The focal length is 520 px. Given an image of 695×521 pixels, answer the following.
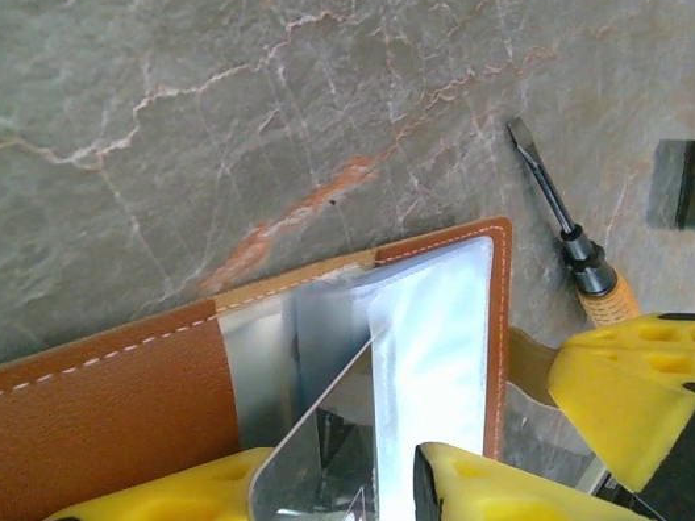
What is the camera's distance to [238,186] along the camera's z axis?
0.09 metres

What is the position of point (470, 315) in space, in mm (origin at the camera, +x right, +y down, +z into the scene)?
(35, 16, 149)

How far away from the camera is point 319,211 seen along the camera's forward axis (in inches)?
4.30

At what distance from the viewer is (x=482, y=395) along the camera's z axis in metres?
0.17

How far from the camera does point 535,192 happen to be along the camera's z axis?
0.633 feet

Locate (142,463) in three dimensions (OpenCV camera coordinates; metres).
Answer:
(-0.033, 0.033, 0.082)

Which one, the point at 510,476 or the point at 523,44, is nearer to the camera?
the point at 510,476

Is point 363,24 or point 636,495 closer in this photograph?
point 363,24

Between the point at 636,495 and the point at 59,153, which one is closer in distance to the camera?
the point at 59,153

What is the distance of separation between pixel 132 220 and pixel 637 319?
15.8cm

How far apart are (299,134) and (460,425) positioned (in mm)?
102

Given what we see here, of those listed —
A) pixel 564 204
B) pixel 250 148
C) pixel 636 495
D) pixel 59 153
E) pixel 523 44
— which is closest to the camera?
pixel 59 153

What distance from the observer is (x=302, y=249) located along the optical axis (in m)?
0.11

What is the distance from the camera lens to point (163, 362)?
84mm

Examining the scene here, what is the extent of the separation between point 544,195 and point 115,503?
179mm

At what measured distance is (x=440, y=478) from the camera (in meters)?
0.07

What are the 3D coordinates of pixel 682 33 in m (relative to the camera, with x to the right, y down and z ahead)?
(0.210, -0.142, 0.332)

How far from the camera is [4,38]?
0.06 m

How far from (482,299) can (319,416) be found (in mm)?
85

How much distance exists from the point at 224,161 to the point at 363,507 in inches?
2.70

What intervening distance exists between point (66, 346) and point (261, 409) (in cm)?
4.2

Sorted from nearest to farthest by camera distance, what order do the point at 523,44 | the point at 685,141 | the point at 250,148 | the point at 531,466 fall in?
the point at 250,148 < the point at 523,44 < the point at 531,466 < the point at 685,141

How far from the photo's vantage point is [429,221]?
142mm
